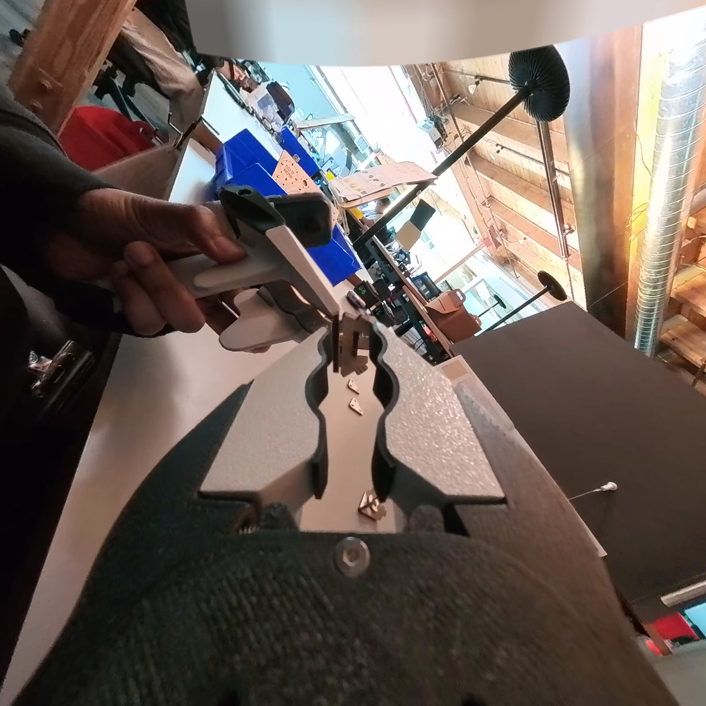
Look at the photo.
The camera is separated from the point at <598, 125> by 235.3 cm.
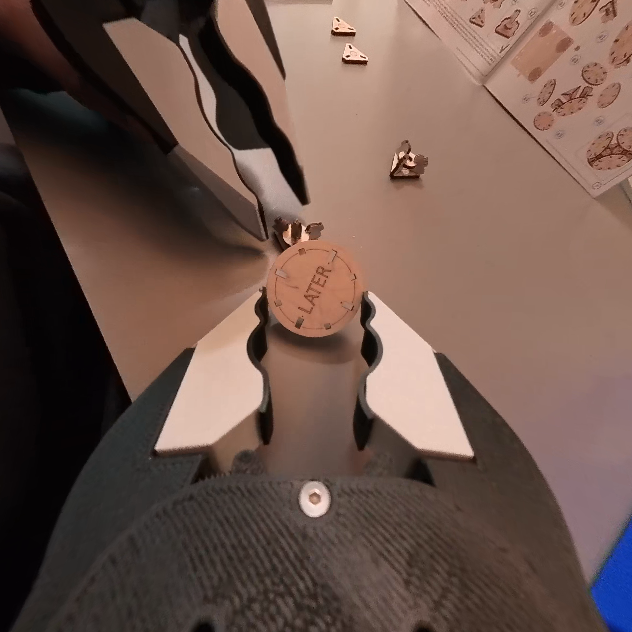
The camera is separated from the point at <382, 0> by 33.2 cm.
